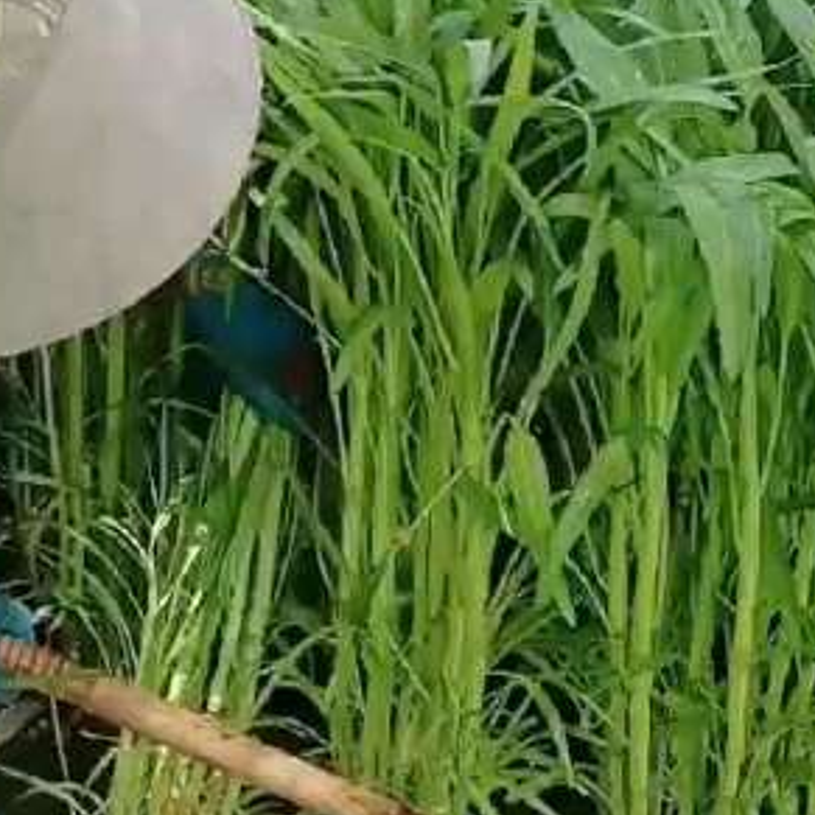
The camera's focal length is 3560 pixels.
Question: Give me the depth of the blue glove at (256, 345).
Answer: Maybe 231 centimetres.

